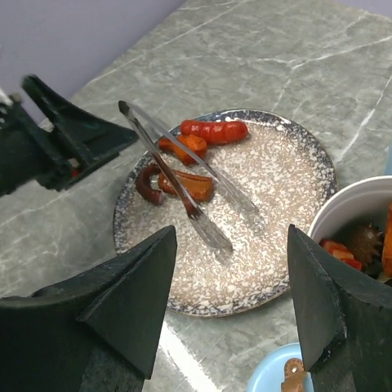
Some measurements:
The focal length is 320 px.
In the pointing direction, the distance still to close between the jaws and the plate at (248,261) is 8.7 cm.
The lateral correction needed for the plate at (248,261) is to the right.
